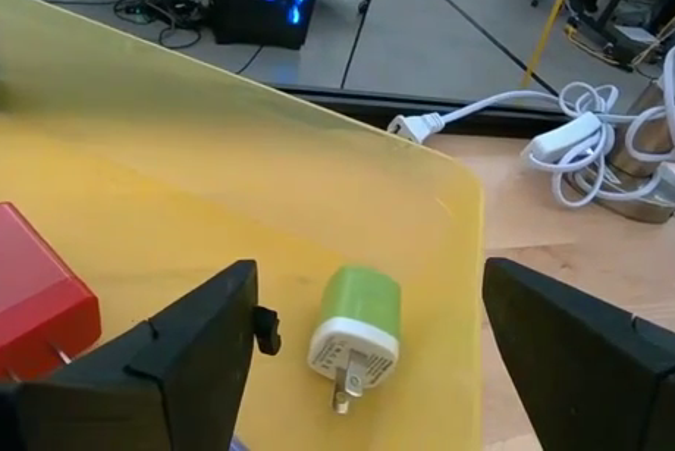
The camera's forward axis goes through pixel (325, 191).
**Question:** Give the 3D coordinates of the charger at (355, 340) relative to the camera origin, in millimeters, with the axis convention x forward, y right, z up.
**Answer:** (163, 10, -51)

